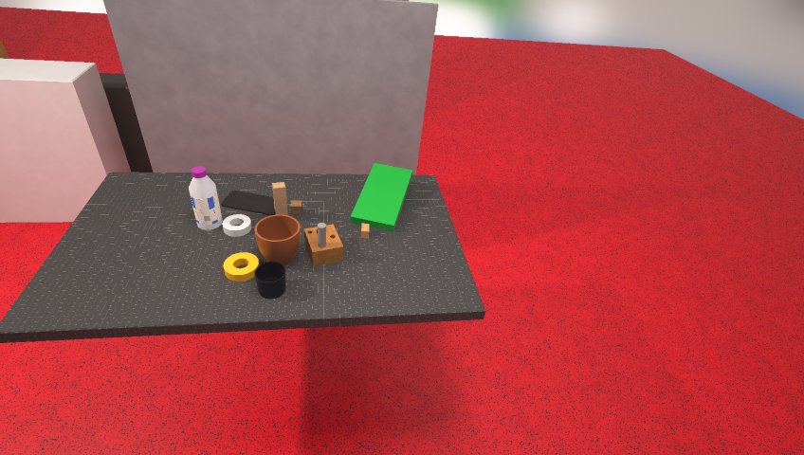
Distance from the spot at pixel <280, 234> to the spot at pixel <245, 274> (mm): 129 mm
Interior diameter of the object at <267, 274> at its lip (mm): 59 mm
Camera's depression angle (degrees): 38°
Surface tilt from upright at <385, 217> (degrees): 80°
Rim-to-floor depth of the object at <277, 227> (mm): 82 mm
